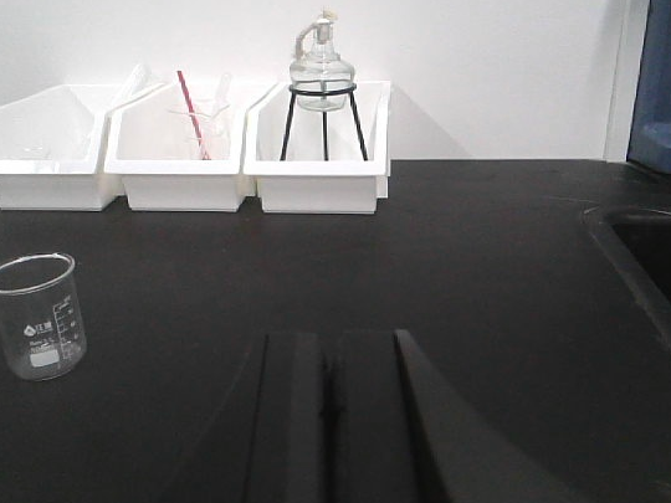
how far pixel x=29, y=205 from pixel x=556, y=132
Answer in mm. 695 millimetres
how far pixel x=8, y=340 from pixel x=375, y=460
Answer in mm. 406 millimetres
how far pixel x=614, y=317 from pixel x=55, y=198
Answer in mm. 611 millimetres
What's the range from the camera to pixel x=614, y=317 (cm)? 49.5 centimetres
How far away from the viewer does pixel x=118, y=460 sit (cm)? 36.9 centimetres
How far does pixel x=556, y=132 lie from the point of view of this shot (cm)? 85.7 centimetres
